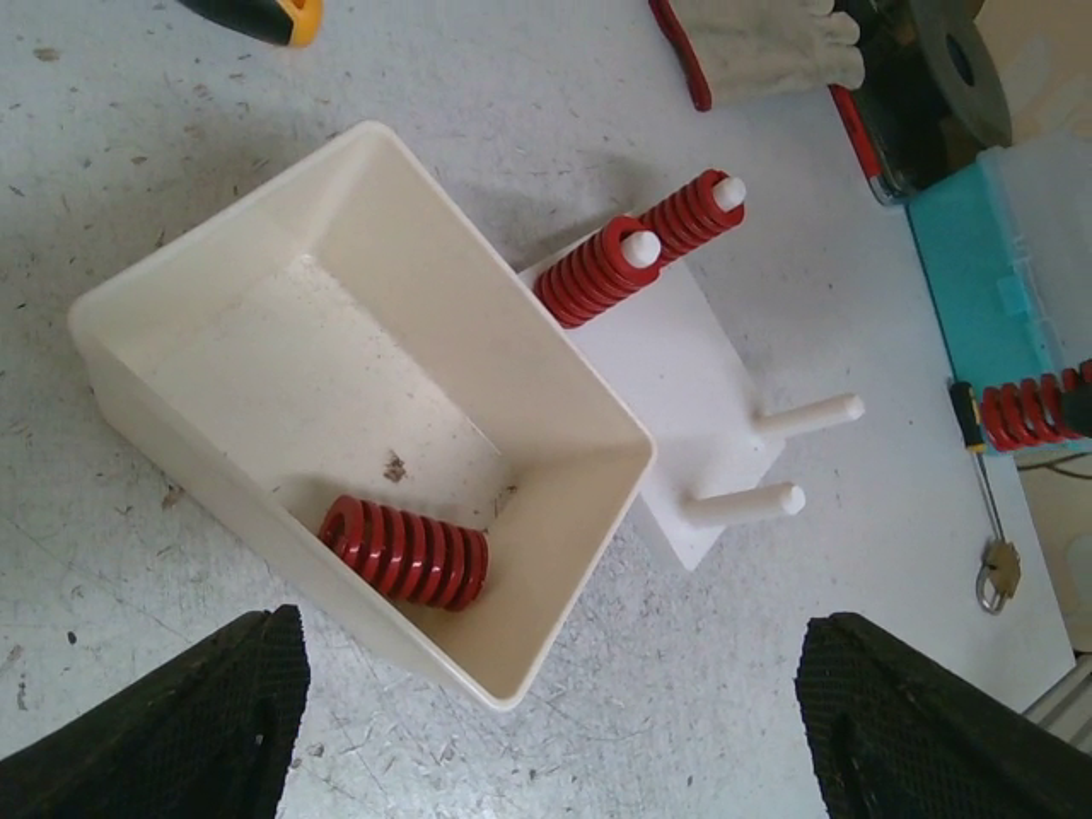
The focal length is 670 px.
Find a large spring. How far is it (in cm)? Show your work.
Location: (616, 263)
Endpoints: (581, 245), (622, 299)
Span in pixels = sqrt((622 - 581)**2 + (299 - 245)**2) = 68 px
Actual span ~ 2.7 cm
Distance = focal length * actual span / span in pixels = 670 * 2.7 / 68 = 26.6 cm
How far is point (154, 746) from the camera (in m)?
0.060
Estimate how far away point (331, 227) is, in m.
0.235
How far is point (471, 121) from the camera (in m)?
0.319
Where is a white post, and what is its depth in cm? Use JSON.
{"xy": [768, 502], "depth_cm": 27.8}
